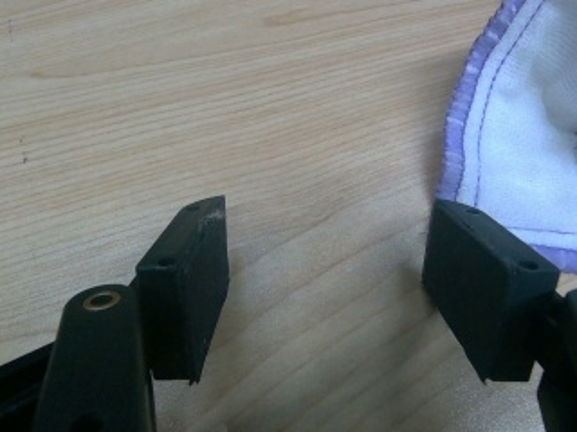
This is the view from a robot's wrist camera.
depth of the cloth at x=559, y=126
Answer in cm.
About 12.2 centimetres from the camera.

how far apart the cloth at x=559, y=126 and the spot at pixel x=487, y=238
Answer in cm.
Just about 7.7 centimetres.

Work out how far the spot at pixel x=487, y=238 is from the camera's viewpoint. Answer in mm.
Somewhere near 72 millimetres.

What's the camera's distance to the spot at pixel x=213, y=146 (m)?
Maybe 0.130 metres.

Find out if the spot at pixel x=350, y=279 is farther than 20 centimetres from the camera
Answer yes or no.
No

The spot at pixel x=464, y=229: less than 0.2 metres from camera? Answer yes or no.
Yes

